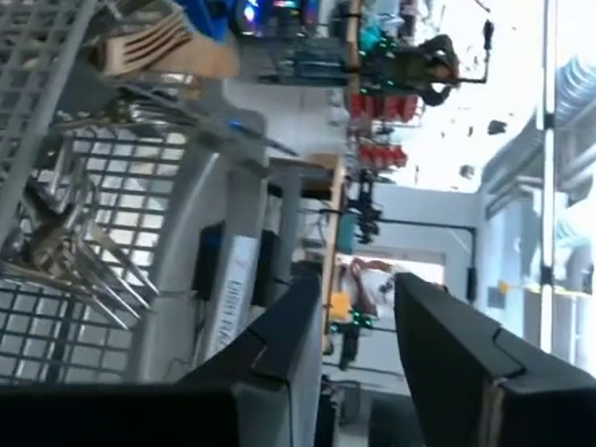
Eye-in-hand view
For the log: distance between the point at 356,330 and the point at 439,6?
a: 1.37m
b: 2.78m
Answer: b
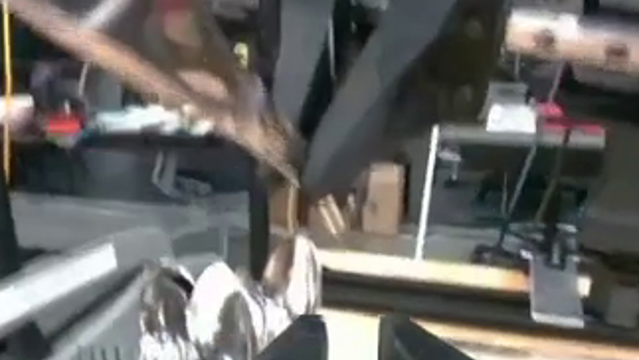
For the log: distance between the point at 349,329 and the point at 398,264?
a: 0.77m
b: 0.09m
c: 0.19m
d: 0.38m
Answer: c
